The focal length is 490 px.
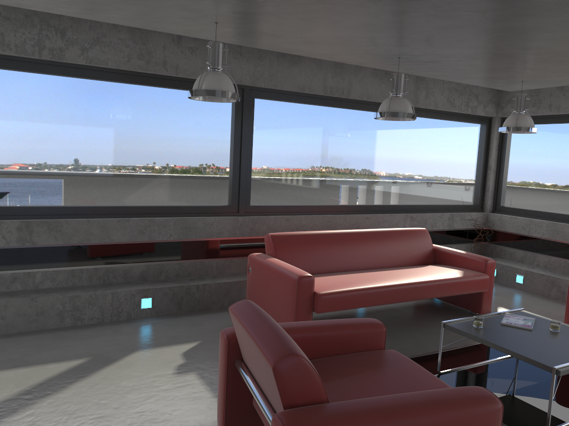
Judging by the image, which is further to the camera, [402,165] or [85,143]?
[402,165]

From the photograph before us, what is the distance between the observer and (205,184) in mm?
5584

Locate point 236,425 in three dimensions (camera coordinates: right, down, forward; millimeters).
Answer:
(-275, 1219, 2819)

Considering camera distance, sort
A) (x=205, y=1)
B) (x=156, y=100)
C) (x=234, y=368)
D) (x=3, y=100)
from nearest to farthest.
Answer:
(x=234, y=368), (x=205, y=1), (x=3, y=100), (x=156, y=100)

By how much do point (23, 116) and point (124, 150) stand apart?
0.96 meters

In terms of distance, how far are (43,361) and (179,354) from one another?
3.42 feet

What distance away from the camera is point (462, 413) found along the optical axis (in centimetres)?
208

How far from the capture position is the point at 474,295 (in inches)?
219

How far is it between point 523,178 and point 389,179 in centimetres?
219

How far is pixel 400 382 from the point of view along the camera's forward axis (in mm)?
2608

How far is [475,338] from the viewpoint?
3.66 m

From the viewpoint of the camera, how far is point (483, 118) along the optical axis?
760 centimetres

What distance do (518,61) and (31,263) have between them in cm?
487

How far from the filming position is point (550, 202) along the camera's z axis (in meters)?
7.07

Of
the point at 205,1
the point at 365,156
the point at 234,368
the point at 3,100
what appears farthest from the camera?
the point at 365,156

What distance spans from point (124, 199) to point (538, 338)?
158 inches

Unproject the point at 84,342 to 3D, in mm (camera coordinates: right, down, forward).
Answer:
(-1725, 1117, 4243)

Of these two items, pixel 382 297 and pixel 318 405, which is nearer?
pixel 318 405

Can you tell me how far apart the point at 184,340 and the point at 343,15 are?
9.82 ft

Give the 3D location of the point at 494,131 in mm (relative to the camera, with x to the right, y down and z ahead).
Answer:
(3259, -1270, 7635)

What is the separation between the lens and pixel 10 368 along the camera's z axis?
145 inches

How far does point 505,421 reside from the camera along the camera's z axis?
3.28 metres

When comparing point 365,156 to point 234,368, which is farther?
point 365,156
